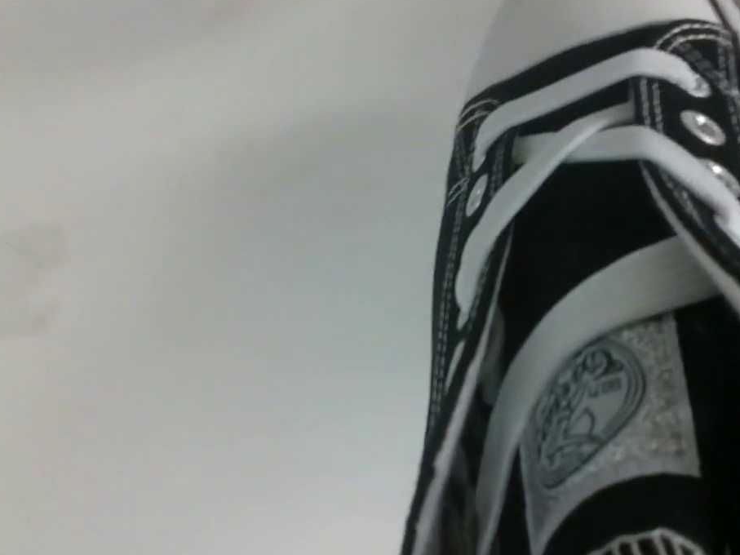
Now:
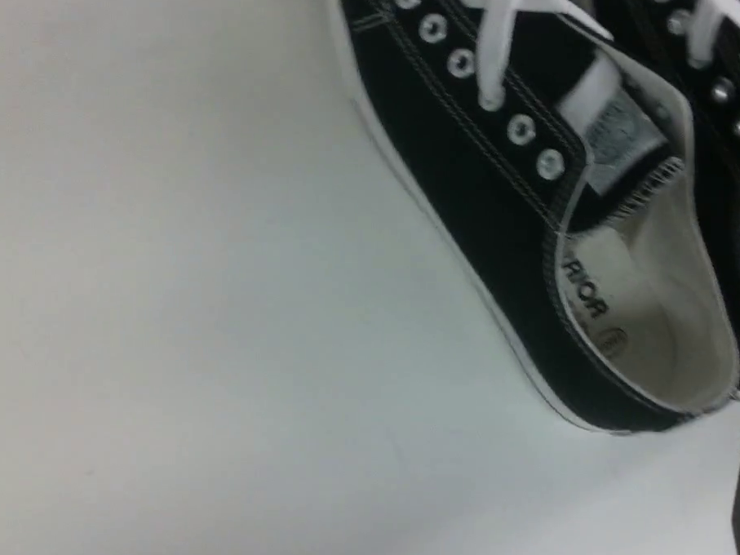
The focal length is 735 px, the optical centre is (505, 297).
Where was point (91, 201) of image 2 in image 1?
[274, 314]
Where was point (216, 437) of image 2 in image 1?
[383, 544]
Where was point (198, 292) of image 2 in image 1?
[366, 404]
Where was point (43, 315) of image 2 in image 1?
[239, 421]
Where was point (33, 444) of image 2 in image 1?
[235, 536]
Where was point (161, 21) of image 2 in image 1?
[328, 129]
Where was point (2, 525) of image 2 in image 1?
out of view
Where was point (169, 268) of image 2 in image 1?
[340, 379]
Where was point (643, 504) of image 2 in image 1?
out of view
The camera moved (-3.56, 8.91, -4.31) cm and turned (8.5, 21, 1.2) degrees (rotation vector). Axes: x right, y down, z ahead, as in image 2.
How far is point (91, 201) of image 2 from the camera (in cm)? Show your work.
Match in image 1: (274, 314)
Lens distortion: small
With the camera's turn undone = (274, 314) rotated by (-8.5, -21, -1.2) degrees = (-85, 451)
Disparity in y = 451 - 201 = 250 px
Pixels from centre = 451 - 297 = 154 px
Depth = (focal length × move down - pixels from centre × move ahead) / disparity = (735 × 8.91 - 154 × (-4.31)) / 250 = (6548.85 - (-663.74)) / 250 = 7212.59 / 250 = 28.9 cm
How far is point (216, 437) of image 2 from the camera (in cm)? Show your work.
Match in image 1: (383, 544)
Lens distortion: small
With the camera's turn undone = (383, 544) rotated by (-8.5, -21, -1.2) degrees = (60, 729)
Disparity in y = 729 - 437 = 292 px
Pixels from centre = 729 - 297 = 432 px
Depth = (focal length × move down - pixels from centre × move ahead) / disparity = (735 × 8.91 - 432 × (-4.31)) / 292 = (6548.85 - (-1861.92)) / 292 = 8410.77 / 292 = 28.8 cm
